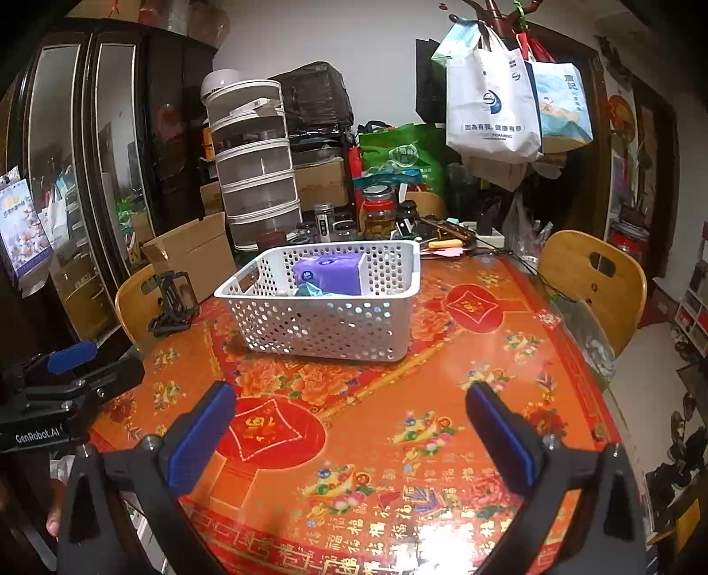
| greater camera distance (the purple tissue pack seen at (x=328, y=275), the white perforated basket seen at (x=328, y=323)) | the purple tissue pack |
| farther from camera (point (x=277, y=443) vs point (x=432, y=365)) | point (x=432, y=365) |
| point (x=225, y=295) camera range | 374 millimetres |
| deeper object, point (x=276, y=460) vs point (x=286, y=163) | point (x=286, y=163) |
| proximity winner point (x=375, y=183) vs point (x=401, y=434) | point (x=401, y=434) |
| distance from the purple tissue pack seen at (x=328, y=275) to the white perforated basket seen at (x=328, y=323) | 126 millimetres |
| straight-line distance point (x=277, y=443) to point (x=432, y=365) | 239 millimetres |
